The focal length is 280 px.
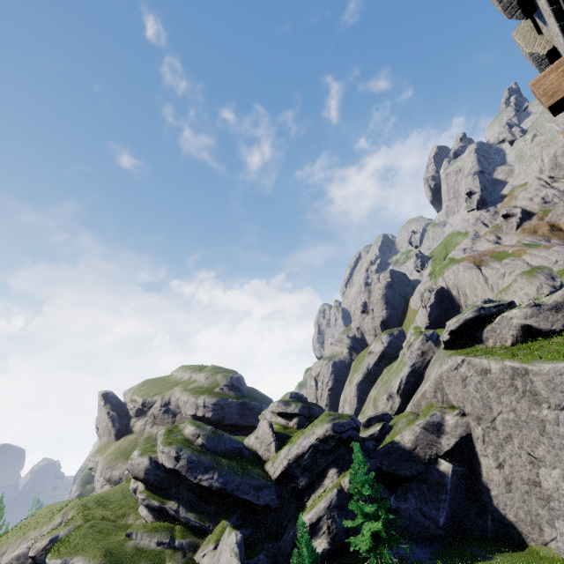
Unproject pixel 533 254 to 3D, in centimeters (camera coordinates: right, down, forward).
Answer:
(4681, -516, 5247)

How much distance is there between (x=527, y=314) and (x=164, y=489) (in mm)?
46418

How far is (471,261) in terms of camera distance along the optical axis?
61375 millimetres

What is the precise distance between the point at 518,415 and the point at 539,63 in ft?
101

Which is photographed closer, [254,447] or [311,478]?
[311,478]

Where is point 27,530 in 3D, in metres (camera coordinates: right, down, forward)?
(-33.78, 33.08, 37.47)

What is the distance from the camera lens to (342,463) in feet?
102

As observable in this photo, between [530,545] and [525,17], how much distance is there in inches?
1603

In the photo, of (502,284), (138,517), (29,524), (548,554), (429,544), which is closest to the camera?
(548,554)

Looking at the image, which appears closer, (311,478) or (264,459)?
(311,478)

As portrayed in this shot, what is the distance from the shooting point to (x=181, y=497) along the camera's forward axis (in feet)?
105

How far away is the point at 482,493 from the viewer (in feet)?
102

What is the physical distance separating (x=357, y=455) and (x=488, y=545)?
17.5 metres

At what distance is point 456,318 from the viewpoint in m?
36.9

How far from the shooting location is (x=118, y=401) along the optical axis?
67.6m

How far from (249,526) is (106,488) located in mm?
33892

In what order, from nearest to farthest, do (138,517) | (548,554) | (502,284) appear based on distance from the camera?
(548,554) → (138,517) → (502,284)

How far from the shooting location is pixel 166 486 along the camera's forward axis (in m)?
32.9

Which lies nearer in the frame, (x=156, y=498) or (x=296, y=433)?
(x=156, y=498)

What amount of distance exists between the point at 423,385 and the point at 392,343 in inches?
1138

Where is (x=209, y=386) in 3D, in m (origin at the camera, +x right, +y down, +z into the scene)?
(-16.40, 23.56, 63.62)

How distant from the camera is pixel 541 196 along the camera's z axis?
70250 mm

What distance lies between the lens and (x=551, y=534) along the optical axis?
25219mm
